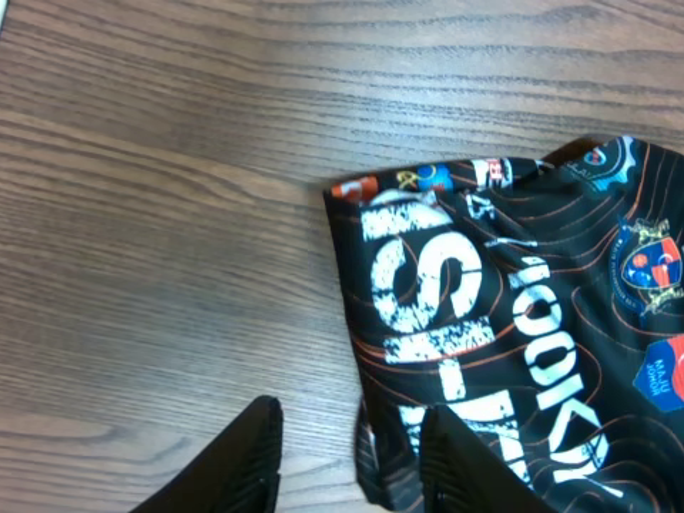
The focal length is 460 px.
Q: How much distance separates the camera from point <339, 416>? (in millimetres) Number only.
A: 278
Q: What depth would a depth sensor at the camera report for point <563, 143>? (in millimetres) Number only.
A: 244
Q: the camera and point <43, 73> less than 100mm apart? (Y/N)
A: N
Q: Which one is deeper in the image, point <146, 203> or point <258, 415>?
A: point <146, 203>
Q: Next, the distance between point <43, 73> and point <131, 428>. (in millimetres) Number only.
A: 192
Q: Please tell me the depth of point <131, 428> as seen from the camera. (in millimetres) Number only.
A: 269
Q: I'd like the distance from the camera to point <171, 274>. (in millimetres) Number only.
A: 246
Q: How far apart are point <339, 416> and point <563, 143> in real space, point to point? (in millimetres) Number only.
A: 201
